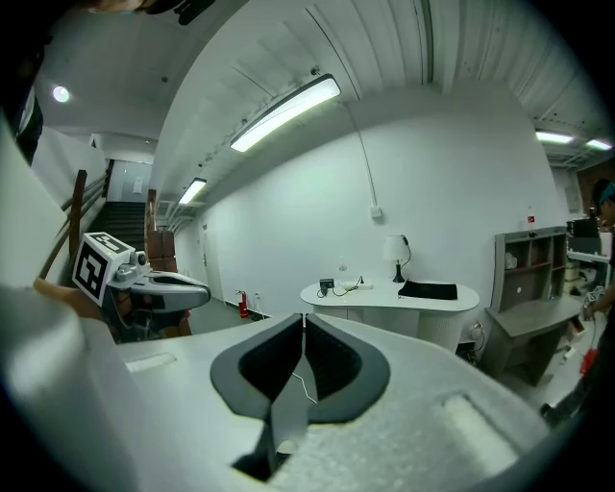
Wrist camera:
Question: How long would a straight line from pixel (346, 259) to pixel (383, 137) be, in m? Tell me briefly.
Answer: About 1.21 m, straight-line.

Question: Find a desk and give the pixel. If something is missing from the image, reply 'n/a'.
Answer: (390, 296)

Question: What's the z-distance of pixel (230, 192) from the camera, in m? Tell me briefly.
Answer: Pixel (230, 192) sits about 2.42 m away.

